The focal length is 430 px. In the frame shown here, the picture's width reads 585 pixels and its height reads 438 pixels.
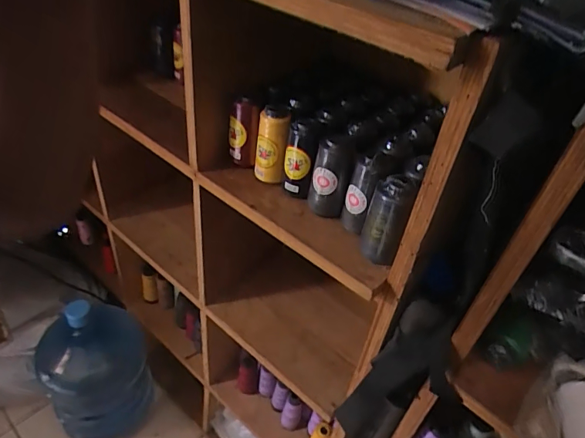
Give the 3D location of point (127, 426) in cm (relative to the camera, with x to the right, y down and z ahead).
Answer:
(-44.0, 55.6, 116.0)

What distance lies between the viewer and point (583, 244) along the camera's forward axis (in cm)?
41.1

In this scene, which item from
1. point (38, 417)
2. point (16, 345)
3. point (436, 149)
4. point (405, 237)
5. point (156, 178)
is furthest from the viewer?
point (38, 417)

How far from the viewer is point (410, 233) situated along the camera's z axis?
0.47m

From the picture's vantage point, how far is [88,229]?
1297mm

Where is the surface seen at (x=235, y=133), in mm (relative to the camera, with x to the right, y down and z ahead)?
(-81, -122, 618)

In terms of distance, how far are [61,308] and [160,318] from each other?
1.008ft

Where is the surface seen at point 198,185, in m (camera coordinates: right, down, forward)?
(-0.142, -0.051, 0.655)

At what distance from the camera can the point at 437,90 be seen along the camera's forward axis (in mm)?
677

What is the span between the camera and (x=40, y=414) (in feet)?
4.21

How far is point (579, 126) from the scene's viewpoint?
310 millimetres

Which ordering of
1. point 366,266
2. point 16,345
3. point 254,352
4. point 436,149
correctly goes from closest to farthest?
point 436,149, point 366,266, point 254,352, point 16,345

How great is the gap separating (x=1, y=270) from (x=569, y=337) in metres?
1.32

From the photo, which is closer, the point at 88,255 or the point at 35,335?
the point at 35,335

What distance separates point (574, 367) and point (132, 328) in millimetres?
1078

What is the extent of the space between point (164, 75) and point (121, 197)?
28.6 centimetres

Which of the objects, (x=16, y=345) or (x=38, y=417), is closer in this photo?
(x=16, y=345)

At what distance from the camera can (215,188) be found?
2.083 feet

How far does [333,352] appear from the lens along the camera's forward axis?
786mm

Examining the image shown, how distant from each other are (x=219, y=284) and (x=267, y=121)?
15.56 inches

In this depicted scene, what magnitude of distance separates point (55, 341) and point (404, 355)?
854 mm

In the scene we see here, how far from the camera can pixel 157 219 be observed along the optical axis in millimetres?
1035

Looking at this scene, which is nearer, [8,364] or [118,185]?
[118,185]
